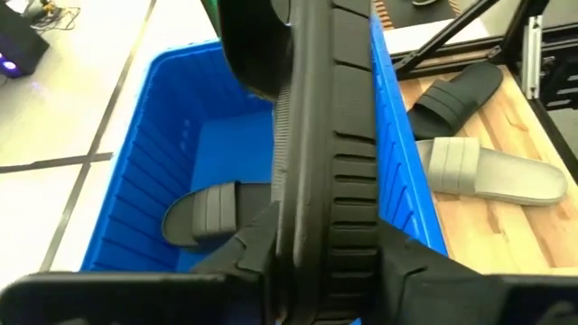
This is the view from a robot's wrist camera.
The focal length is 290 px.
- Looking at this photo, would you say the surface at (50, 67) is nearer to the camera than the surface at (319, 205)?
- no
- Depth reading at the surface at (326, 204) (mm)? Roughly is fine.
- 72 millimeters
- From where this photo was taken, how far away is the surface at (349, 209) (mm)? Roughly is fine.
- 73 millimeters
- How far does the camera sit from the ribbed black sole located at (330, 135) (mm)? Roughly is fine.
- 75 millimeters
